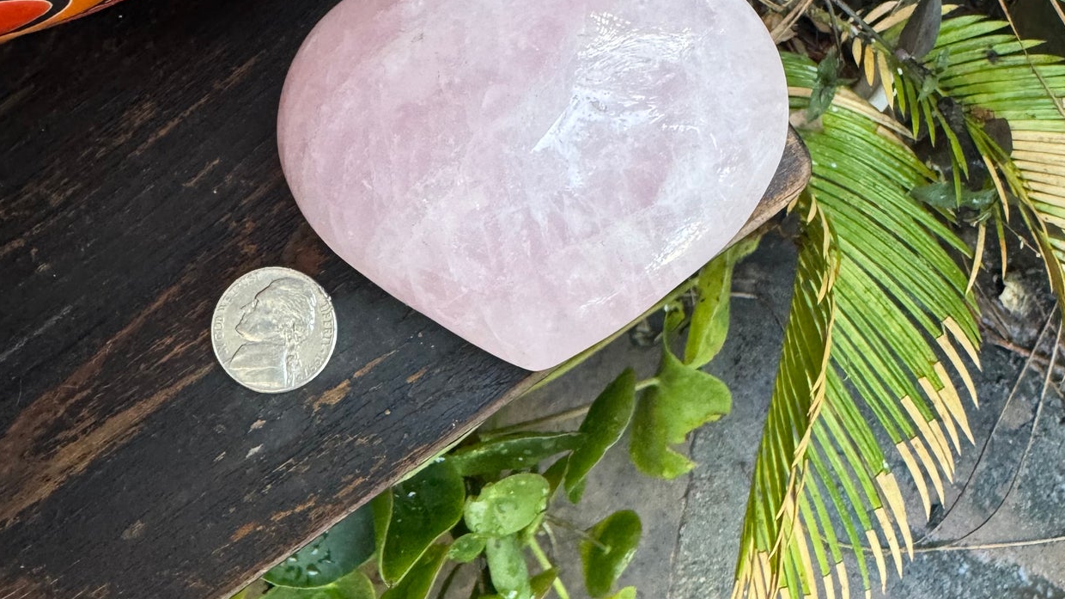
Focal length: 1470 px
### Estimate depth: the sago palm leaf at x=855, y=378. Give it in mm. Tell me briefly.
337 mm or so.

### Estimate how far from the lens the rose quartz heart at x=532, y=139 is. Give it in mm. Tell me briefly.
About 256 mm.

